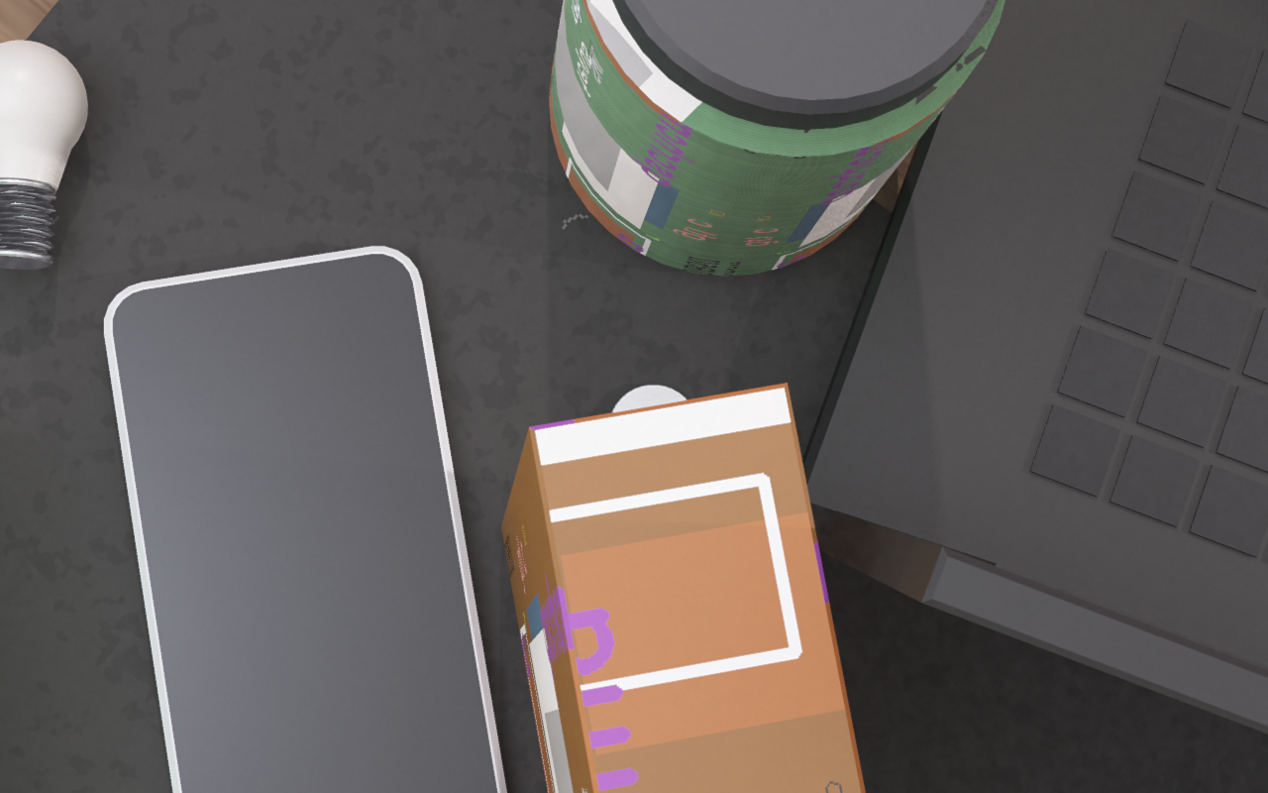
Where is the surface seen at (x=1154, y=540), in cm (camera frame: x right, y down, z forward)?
(11.6, 3.2, 55.6)

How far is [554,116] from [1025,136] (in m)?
0.11

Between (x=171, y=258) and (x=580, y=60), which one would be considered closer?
(x=580, y=60)

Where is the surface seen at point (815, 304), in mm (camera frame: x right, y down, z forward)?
(41, -21, 570)

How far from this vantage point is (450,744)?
54.2cm

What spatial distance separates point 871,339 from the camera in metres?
0.56

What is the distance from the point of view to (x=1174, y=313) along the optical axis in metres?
0.56

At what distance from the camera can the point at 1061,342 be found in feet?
1.84

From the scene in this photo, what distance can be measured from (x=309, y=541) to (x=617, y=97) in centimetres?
13.6

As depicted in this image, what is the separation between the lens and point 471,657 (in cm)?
54.5

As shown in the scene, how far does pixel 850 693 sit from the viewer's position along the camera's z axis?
55.8 cm

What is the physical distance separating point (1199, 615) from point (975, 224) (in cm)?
10.0

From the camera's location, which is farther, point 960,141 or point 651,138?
point 960,141

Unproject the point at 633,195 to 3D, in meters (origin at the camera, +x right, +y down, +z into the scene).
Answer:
(0.000, -0.041, 0.518)

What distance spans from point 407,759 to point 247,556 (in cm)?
5.6

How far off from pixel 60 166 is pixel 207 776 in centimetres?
13.6

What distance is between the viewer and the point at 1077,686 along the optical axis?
0.56 m

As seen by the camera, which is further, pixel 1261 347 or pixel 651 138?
pixel 1261 347

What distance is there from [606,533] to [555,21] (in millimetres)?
223

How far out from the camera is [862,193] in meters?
0.51

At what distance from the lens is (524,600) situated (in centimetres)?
50.1
